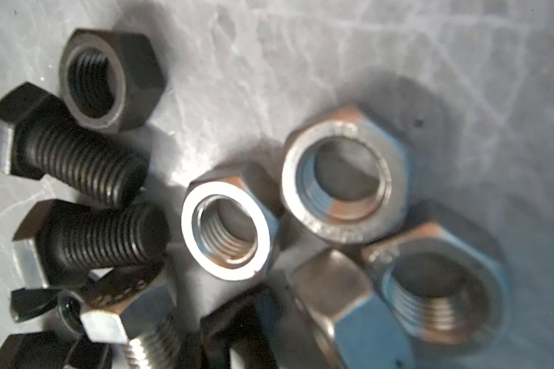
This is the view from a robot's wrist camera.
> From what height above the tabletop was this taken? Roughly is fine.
Around 3 inches
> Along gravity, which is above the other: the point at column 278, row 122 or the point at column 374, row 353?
The point at column 374, row 353
